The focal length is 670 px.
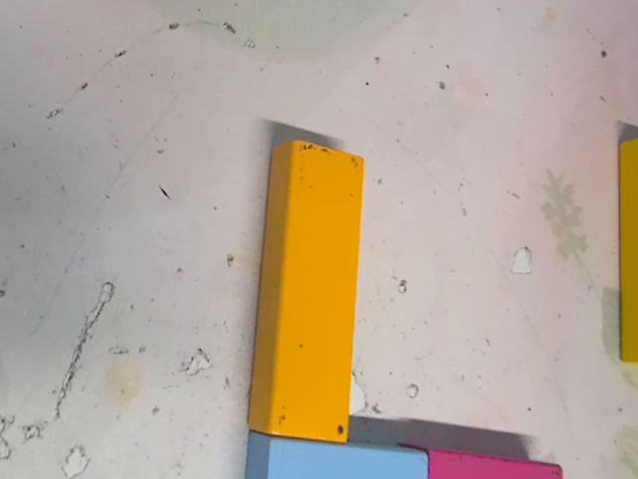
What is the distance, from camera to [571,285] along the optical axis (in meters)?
0.304

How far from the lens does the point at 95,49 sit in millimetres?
204

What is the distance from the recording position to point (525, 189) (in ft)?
0.971

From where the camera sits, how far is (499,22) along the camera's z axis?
29.8 centimetres

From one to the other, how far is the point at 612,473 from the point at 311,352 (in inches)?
6.09

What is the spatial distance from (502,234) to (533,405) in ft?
0.206

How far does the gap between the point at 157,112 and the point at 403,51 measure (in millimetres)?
105

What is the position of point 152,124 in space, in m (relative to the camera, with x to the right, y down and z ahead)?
(-0.056, -0.035, 0.213)

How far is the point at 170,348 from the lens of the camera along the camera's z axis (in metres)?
0.210

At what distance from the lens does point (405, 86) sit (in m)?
0.269

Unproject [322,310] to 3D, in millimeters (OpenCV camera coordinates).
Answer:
(-1, 21, 223)

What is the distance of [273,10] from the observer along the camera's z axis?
0.241 meters

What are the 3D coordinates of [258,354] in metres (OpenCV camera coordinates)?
(-0.022, 0.035, 0.221)

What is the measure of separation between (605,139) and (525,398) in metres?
0.115

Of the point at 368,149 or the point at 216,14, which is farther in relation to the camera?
the point at 368,149

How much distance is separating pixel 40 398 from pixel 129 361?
0.095 feet

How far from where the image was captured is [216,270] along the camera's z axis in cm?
22.1

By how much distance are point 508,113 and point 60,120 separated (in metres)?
0.184

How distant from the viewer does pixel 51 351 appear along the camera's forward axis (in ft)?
0.624
